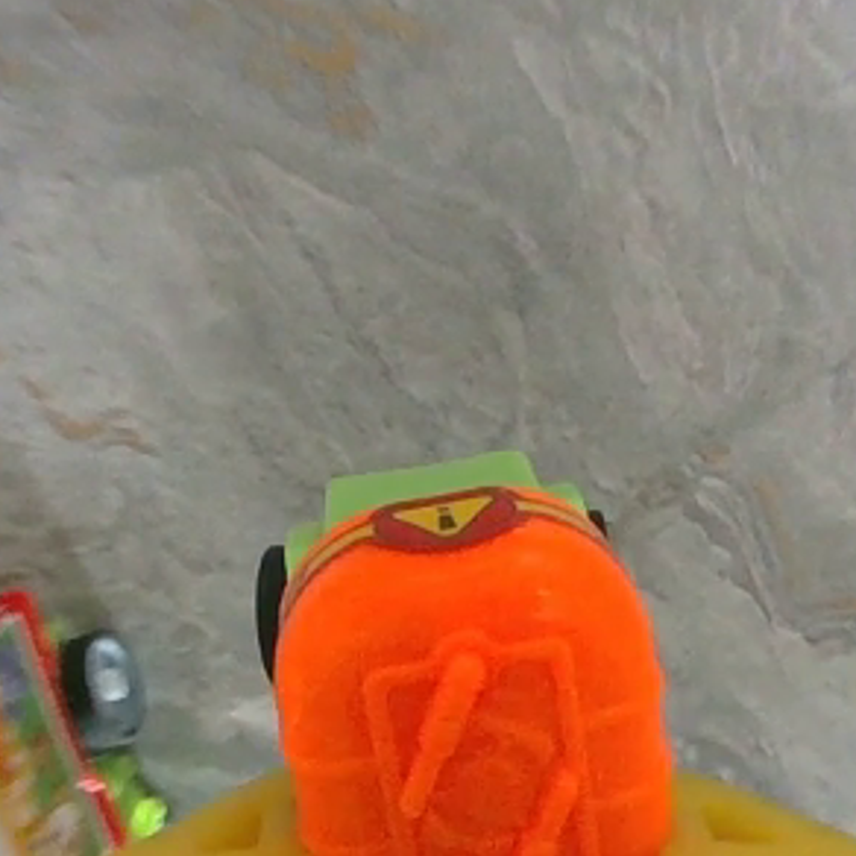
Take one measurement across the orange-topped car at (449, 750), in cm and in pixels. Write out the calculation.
Actual size ≈ 2.4 cm
Endpoints: (295, 784), (659, 706)
Size in the image = sqrt((659 - 295)^2 + (784 - 706)^2) = 372 px
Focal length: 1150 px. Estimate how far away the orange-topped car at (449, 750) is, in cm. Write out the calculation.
Depth = focal length * actual size / size in the image = 1150 * 2.4 / 372 = 7.4 cm
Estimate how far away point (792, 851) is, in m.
0.077
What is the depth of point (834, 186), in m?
0.125
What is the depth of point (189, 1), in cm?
12.2
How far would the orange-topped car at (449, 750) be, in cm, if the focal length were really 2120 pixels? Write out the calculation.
Depth = focal length * actual size / size in the image = 2120 * 2.4 / 372 = 13.7 cm
